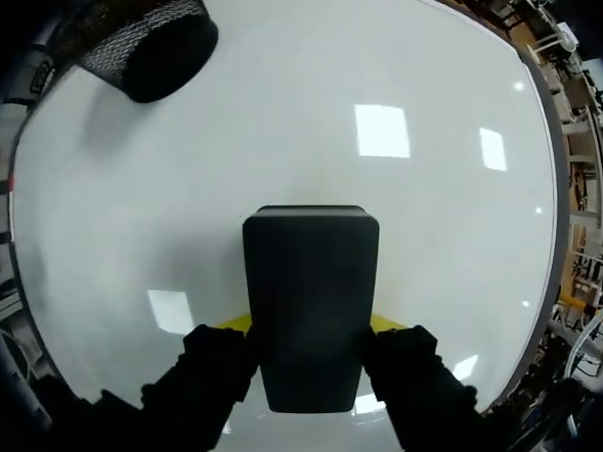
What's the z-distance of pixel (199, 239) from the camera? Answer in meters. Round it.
0.11
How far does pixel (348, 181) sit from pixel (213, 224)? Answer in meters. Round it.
0.08
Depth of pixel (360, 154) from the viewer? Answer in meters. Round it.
0.11
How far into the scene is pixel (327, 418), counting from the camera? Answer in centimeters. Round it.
14
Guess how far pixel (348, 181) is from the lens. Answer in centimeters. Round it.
11
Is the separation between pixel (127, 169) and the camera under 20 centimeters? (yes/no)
Yes
